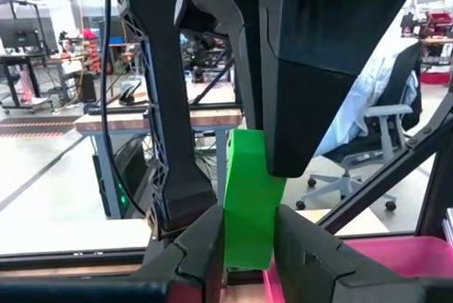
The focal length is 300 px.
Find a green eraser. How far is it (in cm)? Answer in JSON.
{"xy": [249, 199], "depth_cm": 10.2}
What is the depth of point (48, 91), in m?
4.697
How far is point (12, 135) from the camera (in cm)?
399.0
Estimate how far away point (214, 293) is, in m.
0.079
